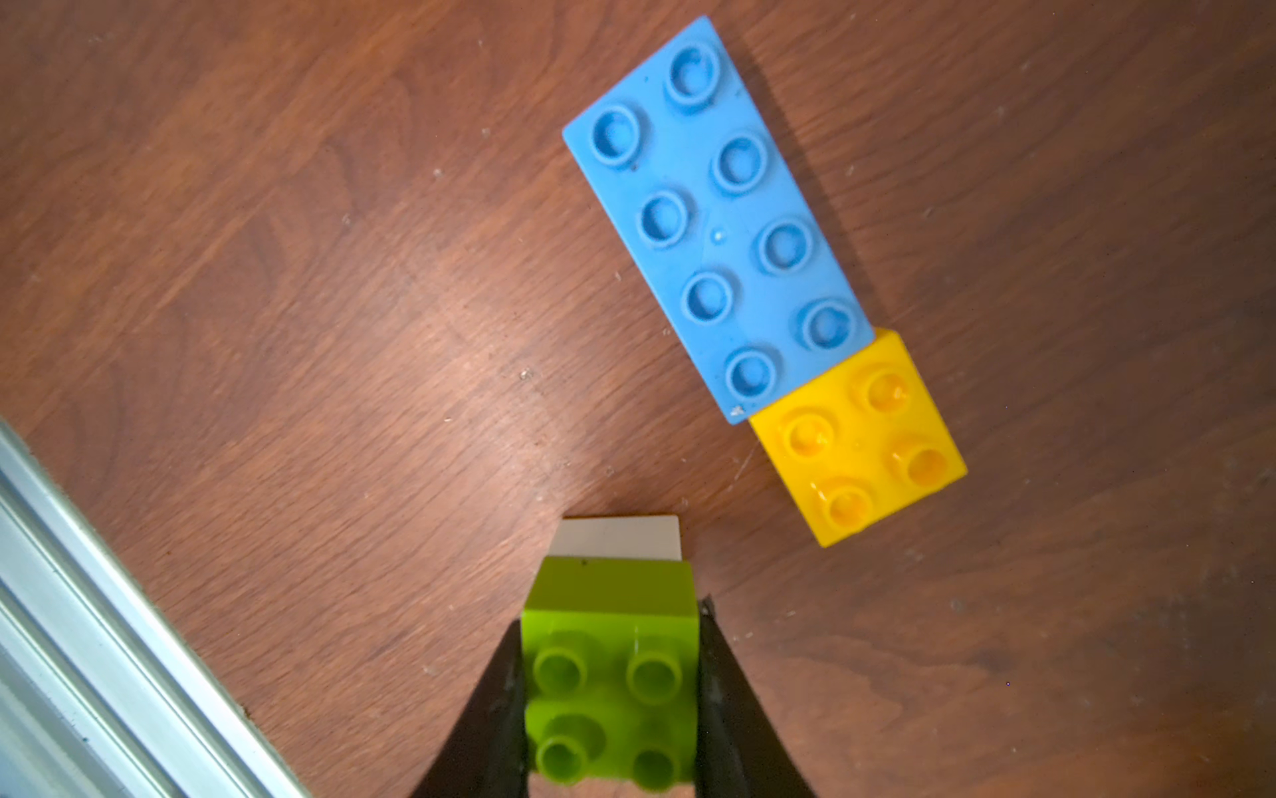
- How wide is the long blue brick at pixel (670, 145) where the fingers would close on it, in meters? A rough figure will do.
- 0.03 m
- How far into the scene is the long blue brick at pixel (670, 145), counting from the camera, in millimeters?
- 79 mm
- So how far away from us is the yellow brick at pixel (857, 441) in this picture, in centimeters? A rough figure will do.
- 9 cm
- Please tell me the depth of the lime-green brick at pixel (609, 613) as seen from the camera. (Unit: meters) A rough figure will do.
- 0.08 m
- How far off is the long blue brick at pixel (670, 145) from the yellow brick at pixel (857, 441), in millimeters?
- 62 mm
